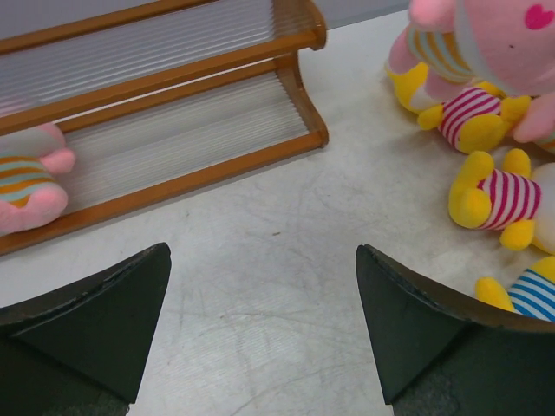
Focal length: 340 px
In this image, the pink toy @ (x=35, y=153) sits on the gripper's left.
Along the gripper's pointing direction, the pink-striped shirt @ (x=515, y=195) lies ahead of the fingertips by 17.9 cm.
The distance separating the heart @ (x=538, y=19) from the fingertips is 22.2 cm.
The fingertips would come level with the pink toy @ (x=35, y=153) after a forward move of 23.3 cm.
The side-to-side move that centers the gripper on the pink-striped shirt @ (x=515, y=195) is 27.4 cm right.
